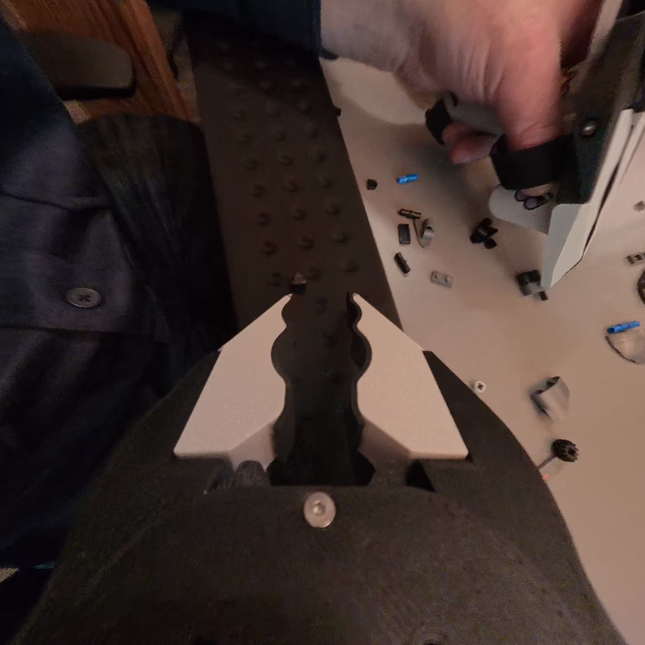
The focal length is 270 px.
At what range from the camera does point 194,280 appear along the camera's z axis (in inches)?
11.60

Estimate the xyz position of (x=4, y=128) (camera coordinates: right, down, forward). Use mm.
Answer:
(-169, -103, 143)

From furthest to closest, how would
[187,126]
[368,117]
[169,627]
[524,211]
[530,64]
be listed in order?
1. [187,126]
2. [368,117]
3. [524,211]
4. [530,64]
5. [169,627]

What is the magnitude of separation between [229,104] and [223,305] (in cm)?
18.2

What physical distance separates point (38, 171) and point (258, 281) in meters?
0.139

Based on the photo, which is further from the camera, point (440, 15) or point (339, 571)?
point (440, 15)

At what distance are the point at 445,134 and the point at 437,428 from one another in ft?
0.718

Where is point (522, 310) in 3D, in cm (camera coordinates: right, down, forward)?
(14.9, -0.9, 20.1)

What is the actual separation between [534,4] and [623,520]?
0.959ft

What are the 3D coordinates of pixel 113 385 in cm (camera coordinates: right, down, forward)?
(-13.6, 4.1, 17.6)

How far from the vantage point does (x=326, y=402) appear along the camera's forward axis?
150mm

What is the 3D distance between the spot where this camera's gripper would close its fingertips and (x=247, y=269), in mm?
51

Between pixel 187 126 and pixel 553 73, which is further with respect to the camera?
pixel 187 126

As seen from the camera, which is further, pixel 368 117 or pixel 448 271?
pixel 368 117

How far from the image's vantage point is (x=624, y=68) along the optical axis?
11.4 cm

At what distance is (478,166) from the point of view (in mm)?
232

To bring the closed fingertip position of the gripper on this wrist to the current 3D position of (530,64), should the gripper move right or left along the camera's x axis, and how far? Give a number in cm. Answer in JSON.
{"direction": "right", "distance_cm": 10.4}

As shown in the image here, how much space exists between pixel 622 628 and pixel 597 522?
0.174ft

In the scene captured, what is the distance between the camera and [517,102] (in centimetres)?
14.6

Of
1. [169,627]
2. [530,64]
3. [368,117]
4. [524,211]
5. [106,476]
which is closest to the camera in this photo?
[169,627]

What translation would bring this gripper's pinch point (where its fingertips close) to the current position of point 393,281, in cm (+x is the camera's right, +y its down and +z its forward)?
(5.1, -1.5, 4.4)

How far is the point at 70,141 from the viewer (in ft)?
0.564

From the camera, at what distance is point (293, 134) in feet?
0.638

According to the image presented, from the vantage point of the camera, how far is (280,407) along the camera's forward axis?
7.3 centimetres

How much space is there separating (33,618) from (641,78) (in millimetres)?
259

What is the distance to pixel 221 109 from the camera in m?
0.193

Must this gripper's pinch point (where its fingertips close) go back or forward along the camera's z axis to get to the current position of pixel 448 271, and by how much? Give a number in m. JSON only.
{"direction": "forward", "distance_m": 0.051}
